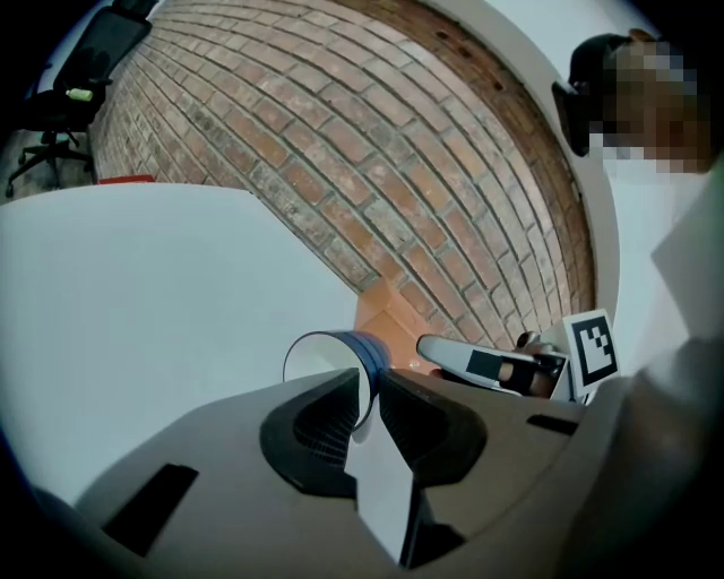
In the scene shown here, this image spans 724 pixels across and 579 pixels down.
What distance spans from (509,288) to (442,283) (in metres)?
0.21

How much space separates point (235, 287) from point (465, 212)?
0.42 metres

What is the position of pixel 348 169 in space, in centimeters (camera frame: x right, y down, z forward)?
(-3.0, -23.2, 29.5)

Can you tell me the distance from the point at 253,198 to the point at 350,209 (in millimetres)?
210

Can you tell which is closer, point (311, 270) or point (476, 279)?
point (311, 270)

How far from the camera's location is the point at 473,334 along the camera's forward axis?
429mm

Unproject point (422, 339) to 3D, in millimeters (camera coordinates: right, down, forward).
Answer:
(57, 52, 160)

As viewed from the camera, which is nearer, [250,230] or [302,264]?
[250,230]

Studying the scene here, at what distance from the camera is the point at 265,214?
0.30 metres

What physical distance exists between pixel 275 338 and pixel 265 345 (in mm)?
15

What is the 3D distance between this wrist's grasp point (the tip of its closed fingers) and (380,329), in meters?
0.15

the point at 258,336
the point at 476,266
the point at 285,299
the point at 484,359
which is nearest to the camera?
the point at 484,359

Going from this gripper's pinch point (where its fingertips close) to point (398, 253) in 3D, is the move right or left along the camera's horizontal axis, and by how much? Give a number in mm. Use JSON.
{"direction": "right", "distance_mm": 65}

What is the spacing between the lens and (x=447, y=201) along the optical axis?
1.023ft

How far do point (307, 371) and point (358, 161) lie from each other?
1.169 feet

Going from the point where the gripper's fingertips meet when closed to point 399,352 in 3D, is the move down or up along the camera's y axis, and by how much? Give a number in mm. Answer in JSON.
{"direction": "down", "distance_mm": 58}

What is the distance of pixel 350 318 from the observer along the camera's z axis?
29.6 cm

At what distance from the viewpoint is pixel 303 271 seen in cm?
27.9

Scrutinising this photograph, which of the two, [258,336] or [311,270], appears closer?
[258,336]

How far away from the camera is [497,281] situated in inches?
14.57

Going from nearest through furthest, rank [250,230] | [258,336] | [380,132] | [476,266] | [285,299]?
[258,336]
[285,299]
[250,230]
[380,132]
[476,266]

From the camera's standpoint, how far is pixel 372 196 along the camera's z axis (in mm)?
314

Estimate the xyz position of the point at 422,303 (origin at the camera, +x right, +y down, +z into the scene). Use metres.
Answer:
(0.139, 0.039, 0.397)

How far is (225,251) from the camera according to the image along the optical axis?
6.56 inches

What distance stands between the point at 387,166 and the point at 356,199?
3.52 inches

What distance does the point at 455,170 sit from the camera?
28.7 centimetres

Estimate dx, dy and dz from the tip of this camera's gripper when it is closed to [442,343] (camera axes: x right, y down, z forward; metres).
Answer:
(0.064, -0.002, 0.035)
